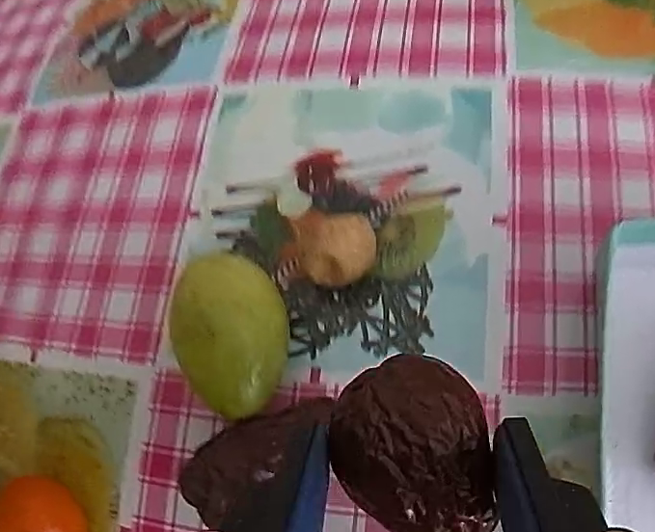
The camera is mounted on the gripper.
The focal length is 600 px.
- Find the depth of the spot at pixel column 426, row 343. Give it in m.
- ~0.192 meters
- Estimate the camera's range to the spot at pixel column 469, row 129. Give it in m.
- ~0.218 meters
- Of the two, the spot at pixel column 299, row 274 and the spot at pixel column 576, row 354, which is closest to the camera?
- the spot at pixel column 576, row 354
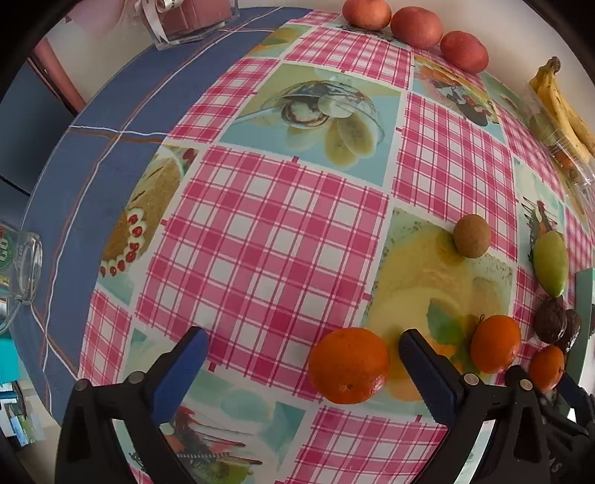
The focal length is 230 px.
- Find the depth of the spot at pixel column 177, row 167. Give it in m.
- ~0.132 meters
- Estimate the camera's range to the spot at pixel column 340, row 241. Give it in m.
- ~0.121 meters
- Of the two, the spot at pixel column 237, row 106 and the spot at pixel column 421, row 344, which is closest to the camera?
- the spot at pixel column 421, row 344
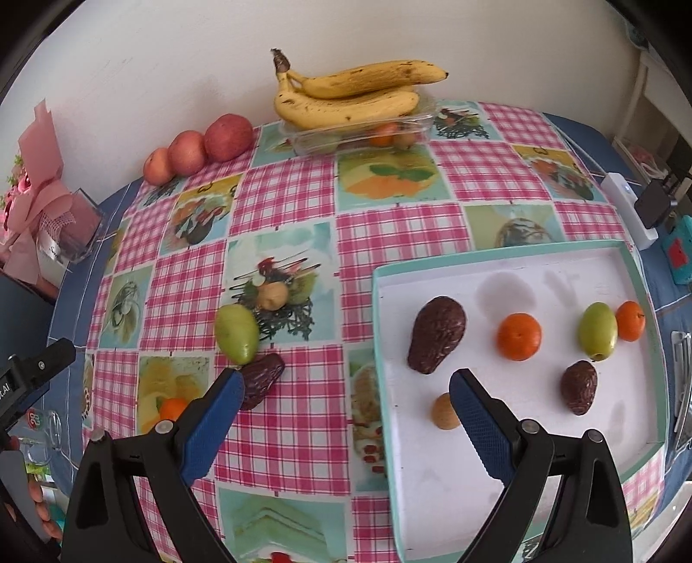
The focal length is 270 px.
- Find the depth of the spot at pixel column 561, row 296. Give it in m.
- ~0.185 meters
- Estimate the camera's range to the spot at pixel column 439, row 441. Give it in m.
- ~0.166 meters
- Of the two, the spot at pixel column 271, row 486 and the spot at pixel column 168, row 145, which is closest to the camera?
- the spot at pixel column 271, row 486
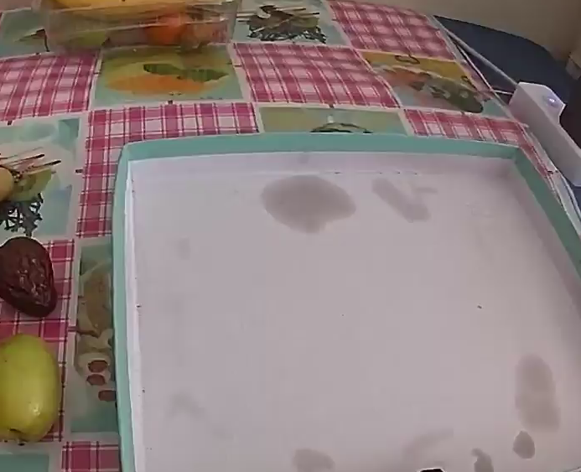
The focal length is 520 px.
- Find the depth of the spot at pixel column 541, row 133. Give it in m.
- ~0.448 meters
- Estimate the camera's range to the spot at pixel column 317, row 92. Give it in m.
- ~0.411 meters
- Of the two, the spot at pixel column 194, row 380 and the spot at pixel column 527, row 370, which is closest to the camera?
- the spot at pixel column 194, row 380
